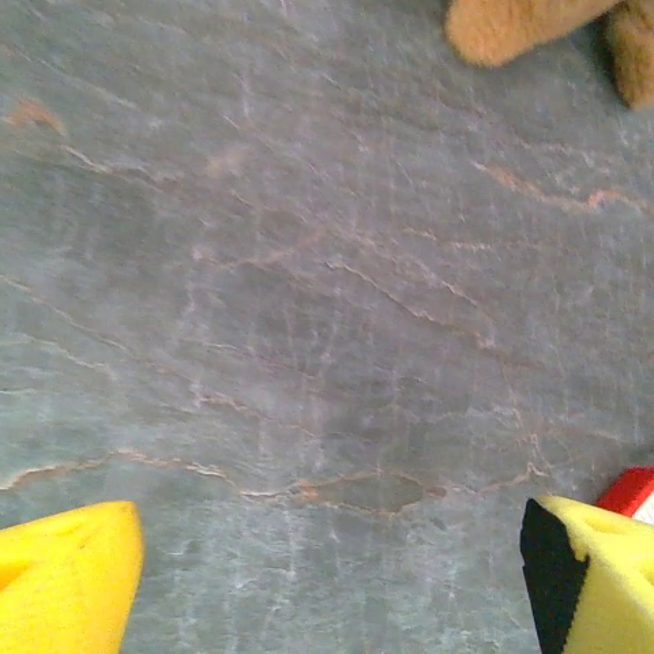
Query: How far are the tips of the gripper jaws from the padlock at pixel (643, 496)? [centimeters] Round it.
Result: Approx. 25 centimeters.
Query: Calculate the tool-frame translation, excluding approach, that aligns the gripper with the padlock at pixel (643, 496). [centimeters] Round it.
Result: 16 centimeters to the right and 12 centimeters down.
